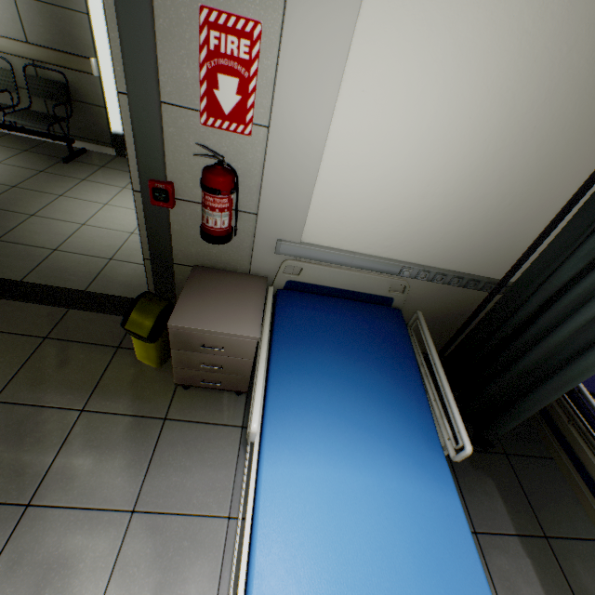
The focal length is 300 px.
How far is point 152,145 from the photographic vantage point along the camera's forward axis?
5.11 feet

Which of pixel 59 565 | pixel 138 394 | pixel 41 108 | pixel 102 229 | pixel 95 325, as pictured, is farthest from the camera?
pixel 41 108

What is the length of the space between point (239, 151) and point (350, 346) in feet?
4.29

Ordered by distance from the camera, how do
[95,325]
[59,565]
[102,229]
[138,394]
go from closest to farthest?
[59,565]
[138,394]
[95,325]
[102,229]

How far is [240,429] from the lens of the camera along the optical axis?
1.98 m

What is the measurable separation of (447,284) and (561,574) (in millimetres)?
1838

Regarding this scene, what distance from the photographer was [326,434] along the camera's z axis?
58.8 inches

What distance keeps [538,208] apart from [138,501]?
2.83 metres

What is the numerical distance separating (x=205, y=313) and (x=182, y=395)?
723mm

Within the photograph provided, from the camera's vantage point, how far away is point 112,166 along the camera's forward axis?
4328 millimetres

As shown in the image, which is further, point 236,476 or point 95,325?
point 95,325

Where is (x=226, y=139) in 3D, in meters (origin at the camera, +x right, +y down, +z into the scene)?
(-0.37, -0.82, 1.56)

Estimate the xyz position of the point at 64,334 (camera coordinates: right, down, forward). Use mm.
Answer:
(-1740, 274, 2223)

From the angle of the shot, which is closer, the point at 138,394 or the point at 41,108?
the point at 138,394

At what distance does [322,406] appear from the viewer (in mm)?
1590

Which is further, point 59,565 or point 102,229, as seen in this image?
point 102,229

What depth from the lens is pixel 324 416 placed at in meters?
1.56

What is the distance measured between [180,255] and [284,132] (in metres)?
1.06

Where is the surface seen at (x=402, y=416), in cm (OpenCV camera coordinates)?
(58, 66, 165)

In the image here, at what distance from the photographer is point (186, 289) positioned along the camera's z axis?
72.9 inches

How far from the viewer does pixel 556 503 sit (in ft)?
6.80

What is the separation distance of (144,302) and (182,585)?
1.50 m

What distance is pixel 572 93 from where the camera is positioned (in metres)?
1.41
